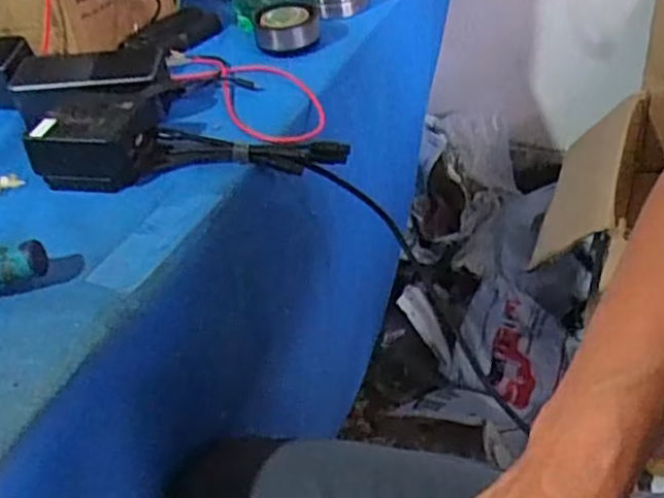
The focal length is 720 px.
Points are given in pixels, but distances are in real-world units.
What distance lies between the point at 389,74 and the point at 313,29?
20.8 cm

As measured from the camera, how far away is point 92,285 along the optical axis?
48.3cm

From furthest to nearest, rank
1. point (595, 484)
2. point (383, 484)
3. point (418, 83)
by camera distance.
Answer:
1. point (418, 83)
2. point (383, 484)
3. point (595, 484)

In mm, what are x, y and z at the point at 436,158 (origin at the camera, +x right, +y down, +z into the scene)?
(152, -132, 1036)

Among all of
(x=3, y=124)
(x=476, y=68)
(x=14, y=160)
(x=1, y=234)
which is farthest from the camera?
(x=476, y=68)

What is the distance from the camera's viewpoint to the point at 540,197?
1.120 m

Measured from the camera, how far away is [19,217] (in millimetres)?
553

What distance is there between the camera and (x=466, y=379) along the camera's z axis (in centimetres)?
114.4

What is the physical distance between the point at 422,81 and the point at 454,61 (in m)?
0.119

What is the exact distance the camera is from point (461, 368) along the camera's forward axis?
3.748 feet

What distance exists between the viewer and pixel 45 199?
0.565m

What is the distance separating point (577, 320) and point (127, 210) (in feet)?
2.623

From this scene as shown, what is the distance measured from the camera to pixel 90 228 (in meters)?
0.532

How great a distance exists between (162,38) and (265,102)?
0.161 m

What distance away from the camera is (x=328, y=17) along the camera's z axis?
2.555 feet

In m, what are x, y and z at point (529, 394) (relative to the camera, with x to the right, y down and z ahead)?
(0.302, 0.222, 1.096)

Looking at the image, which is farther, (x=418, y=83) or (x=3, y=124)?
(x=418, y=83)

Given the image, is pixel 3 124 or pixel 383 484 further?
pixel 3 124

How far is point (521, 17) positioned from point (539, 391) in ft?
1.832

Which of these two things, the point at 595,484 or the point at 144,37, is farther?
the point at 144,37

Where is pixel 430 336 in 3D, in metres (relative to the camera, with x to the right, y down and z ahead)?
(0.156, 0.139, 1.137)

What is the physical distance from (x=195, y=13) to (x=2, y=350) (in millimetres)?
464

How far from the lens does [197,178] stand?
57.0cm
